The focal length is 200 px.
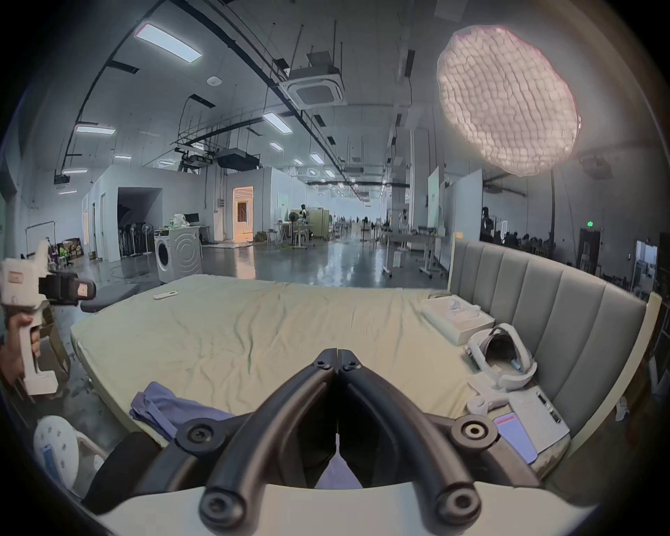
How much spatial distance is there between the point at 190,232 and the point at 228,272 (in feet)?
3.813

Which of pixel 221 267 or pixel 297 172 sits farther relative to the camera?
pixel 297 172

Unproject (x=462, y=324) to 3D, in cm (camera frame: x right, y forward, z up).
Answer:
(48.0, 63.1, -21.1)

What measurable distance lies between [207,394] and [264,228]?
717.4 cm

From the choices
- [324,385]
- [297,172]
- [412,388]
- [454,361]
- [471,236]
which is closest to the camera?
[324,385]

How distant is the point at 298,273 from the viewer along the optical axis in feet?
11.123

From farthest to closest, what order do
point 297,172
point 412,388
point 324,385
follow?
point 297,172 > point 412,388 > point 324,385

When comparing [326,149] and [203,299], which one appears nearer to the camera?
[203,299]

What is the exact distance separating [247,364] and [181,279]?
1.191m

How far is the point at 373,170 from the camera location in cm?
672.5

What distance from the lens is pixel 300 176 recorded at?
274.71 inches

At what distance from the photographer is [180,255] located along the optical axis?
2.277 meters

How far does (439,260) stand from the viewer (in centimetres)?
430.9

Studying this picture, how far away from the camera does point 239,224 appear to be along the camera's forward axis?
23.240 ft

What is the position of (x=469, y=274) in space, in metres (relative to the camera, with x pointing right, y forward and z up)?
(0.695, 0.880, -0.032)

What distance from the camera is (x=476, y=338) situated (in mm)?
519

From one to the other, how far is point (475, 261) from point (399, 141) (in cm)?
670.3

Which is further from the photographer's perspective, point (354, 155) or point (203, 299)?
point (354, 155)

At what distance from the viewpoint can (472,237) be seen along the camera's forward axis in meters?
2.455

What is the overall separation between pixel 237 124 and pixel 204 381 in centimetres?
613.4

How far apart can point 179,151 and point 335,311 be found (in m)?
7.887

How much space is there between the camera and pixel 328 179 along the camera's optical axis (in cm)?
687.9

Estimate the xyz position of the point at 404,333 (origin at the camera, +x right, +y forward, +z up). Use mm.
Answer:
(266, 701, -249)
